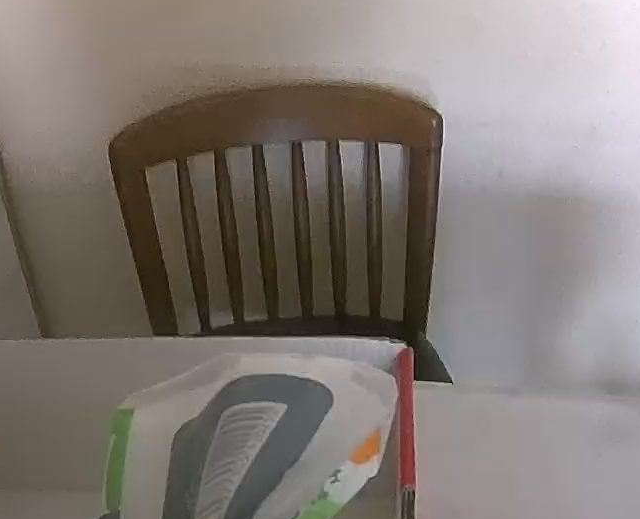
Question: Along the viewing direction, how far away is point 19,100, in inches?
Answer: approx. 43.0 inches

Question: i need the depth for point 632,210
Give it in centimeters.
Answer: approx. 109.8 centimeters

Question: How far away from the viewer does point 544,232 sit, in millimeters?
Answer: approx. 1133 millimeters

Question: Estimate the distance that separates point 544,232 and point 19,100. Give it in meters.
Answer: approx. 0.842 meters

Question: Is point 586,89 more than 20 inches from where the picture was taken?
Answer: yes

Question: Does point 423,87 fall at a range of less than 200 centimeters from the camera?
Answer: yes

